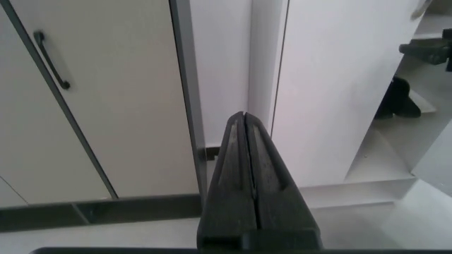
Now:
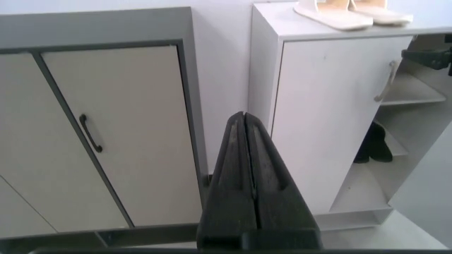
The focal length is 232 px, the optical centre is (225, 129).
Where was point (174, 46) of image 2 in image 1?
out of view
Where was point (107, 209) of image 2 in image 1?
[84, 174]
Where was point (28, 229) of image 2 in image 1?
out of view
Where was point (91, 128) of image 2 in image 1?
[52, 54]
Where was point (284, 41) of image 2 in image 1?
out of view
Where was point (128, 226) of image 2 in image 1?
[110, 197]
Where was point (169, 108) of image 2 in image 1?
[149, 22]
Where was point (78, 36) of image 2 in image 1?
out of view
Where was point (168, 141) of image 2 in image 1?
[151, 74]
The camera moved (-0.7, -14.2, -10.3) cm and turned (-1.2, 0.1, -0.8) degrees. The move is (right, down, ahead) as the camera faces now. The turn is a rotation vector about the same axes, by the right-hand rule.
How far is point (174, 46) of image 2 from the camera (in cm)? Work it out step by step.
In image 1: out of view, so can't triangulate
Depth by eye ≈ 40.3 cm
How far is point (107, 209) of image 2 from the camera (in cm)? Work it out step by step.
In image 1: (84, 174)
Lens distortion: small
Corrected for the turn = (84, 174) rotated by (1.2, -0.1, 0.8) degrees = (83, 167)
Parallax in y = 167 - 209 = -42 px
Pixels from centre = 167 - 129 = 38 px
Depth = (focal length × move down - pixels from centre × move ahead) / parallax = (232 × (-14.2) - 38 × (-10.3)) / (-42) = (-3294.4 - (-391.4)) / (-42) = -2903 / (-42) = 69.1 cm
